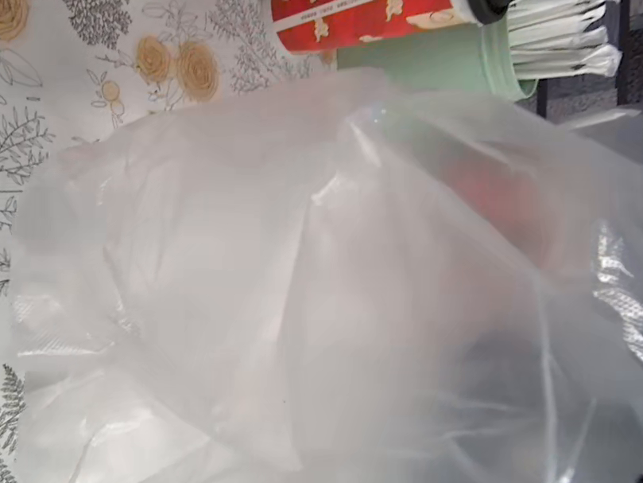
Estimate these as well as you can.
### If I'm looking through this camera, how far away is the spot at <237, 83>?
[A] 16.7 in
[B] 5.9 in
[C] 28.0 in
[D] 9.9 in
A

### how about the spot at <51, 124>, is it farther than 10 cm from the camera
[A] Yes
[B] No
A

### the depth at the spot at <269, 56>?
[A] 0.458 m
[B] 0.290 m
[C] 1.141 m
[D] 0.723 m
A

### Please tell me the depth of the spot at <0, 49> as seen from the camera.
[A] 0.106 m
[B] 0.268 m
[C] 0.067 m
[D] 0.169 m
B

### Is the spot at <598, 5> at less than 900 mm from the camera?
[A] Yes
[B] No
A

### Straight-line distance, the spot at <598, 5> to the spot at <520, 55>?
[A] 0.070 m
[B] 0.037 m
A

